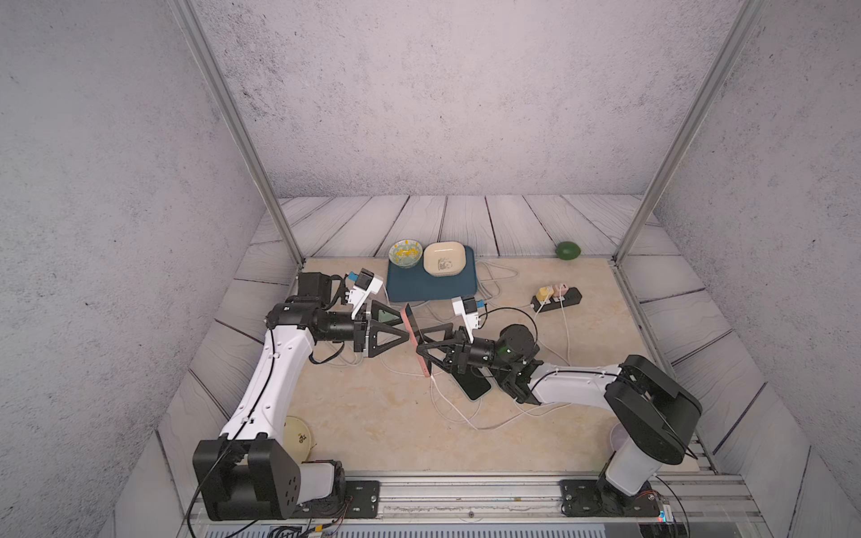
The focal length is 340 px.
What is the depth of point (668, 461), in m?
0.46
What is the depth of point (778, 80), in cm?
67.6
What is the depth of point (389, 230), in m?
1.18
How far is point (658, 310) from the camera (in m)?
1.07
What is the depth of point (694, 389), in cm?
91.6
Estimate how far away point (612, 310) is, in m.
1.09
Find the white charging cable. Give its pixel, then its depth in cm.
(472, 410), 87.9 cm
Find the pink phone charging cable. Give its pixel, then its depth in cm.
(528, 415), 86.5 cm
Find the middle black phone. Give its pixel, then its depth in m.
(470, 380), 0.906 m
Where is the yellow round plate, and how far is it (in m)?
(296, 438), 0.830 m
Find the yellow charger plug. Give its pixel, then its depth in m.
(543, 294), 1.052 m
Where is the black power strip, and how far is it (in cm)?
(572, 296), 109.0 cm
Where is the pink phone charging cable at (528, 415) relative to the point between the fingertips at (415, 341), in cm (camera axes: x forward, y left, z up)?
17.8, -27.4, -22.0
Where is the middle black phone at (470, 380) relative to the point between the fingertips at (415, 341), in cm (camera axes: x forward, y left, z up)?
21.8, -13.0, -14.1
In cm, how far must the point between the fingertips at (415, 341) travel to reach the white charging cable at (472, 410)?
31.4
